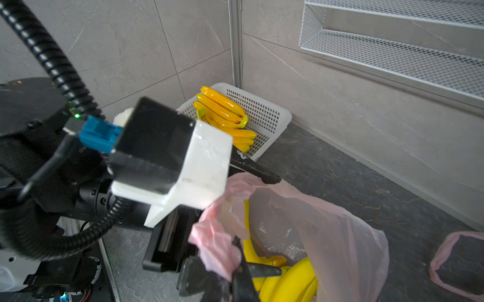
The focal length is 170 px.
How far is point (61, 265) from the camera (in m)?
0.32
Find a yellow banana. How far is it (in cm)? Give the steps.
Pixel: (214, 95)
Edge pixels: (201, 87), (245, 114)
Apparent size = √((245 − 201)² + (114 − 87)²) = 52 px
Real size ≈ 18.1 cm
Distance = focal length × real size / apparent size = 170 × 18.1 / 52 = 59.2 cm
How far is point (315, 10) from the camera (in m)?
0.39
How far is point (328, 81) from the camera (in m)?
0.52
